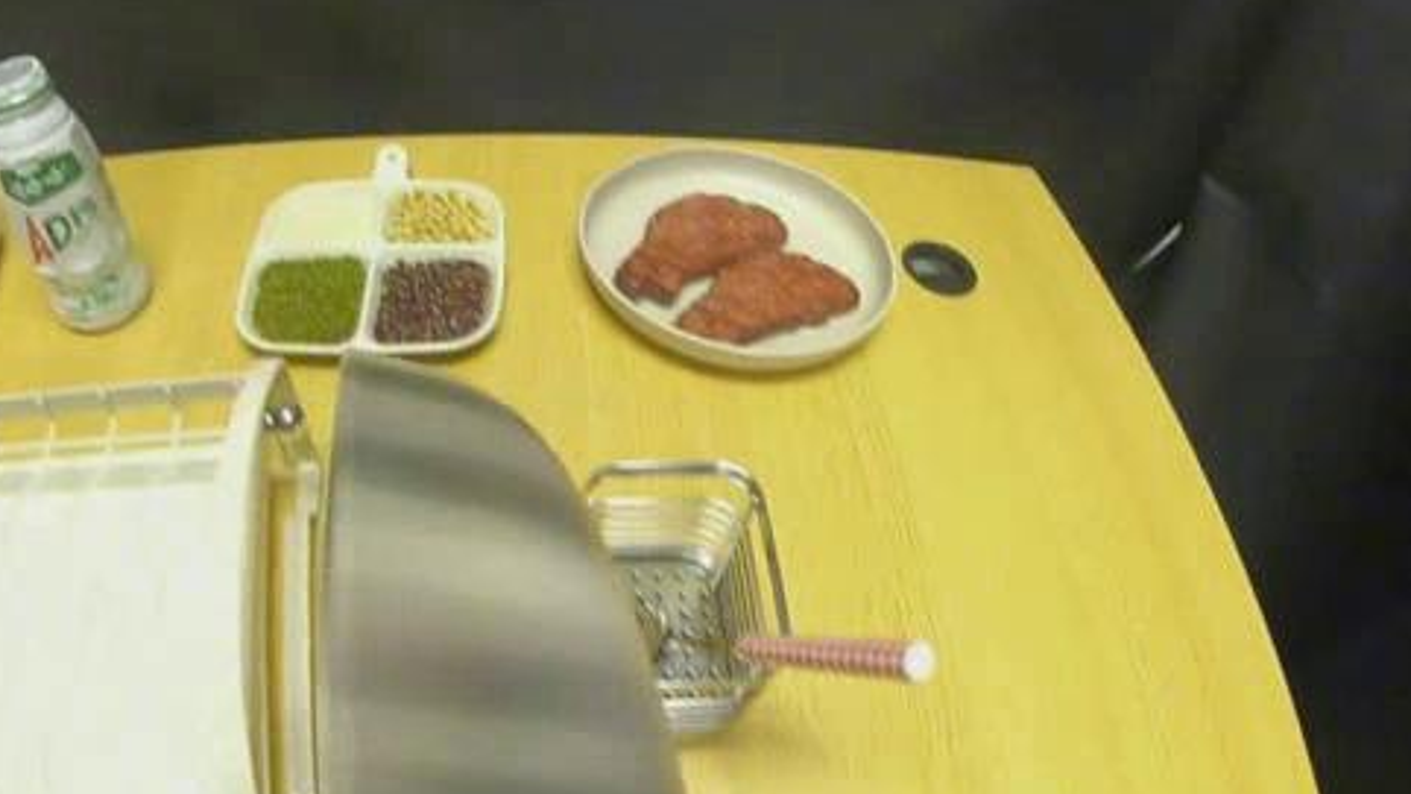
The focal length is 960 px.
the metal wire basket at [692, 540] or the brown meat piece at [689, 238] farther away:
The brown meat piece.
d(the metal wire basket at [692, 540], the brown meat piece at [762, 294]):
20 cm.
